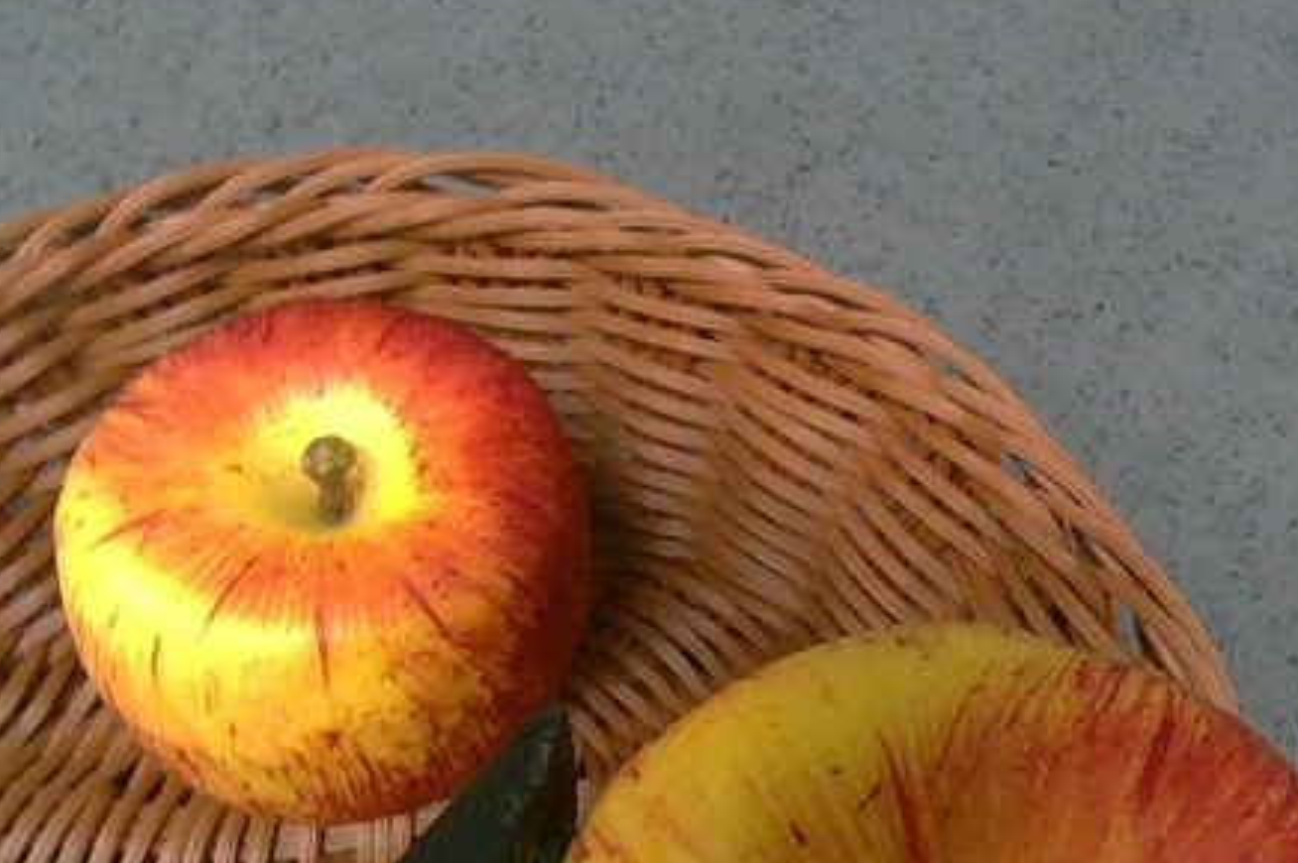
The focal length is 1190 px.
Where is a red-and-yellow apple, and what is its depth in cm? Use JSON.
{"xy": [323, 534], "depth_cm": 15.1}
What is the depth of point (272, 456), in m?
0.16
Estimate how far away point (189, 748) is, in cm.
15.0
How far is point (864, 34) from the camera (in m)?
0.32
